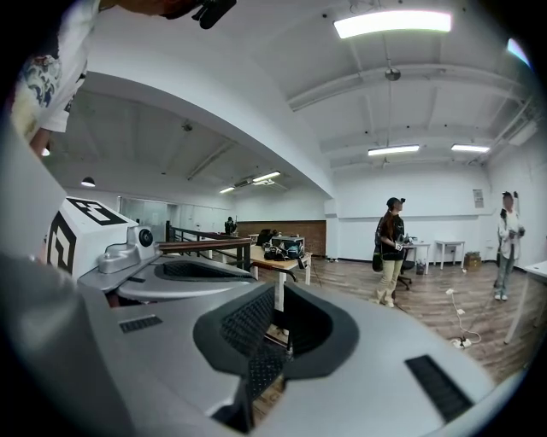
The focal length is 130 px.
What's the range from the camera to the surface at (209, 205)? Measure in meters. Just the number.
6.31
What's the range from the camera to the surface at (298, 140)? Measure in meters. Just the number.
2.23
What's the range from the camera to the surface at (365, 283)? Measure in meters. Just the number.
2.19
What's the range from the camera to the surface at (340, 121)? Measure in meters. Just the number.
2.36
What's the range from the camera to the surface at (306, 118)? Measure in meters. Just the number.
2.41
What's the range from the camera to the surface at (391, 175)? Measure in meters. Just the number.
3.14
